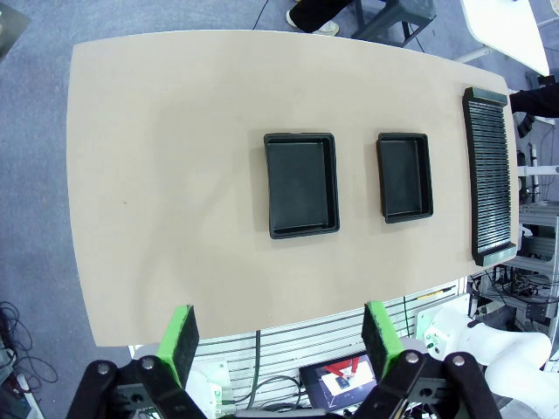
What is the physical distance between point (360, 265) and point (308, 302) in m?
0.136

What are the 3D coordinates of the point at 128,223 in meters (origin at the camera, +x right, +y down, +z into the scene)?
(-0.270, 0.019, 0.519)

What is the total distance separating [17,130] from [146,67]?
4.002 feet

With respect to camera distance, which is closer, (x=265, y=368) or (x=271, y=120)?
(x=271, y=120)

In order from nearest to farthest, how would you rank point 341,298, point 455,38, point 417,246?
point 341,298 → point 417,246 → point 455,38

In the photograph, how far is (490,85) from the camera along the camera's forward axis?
0.748 metres

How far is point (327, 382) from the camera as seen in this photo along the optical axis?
29.30 inches

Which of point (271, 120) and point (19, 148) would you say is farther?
point (19, 148)

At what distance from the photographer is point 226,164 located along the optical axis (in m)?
0.561

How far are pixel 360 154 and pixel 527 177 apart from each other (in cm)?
253.5

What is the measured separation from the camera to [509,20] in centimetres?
80.1

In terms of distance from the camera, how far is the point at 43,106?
114.5 centimetres

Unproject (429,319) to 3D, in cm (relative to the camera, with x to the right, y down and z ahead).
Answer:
(47.4, 33.5, 88.2)

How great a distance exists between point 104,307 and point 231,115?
43.6 centimetres

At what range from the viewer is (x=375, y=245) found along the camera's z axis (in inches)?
25.98

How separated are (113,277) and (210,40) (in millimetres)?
483

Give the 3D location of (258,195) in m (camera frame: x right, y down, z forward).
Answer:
(-0.040, -0.032, 0.581)

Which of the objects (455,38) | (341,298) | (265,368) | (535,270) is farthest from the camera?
(455,38)

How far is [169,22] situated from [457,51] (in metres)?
1.955

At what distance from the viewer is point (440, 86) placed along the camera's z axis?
0.689 metres

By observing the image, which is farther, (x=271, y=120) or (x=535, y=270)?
(x=535, y=270)

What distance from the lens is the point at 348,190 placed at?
632 mm

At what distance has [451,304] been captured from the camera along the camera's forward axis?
901 millimetres
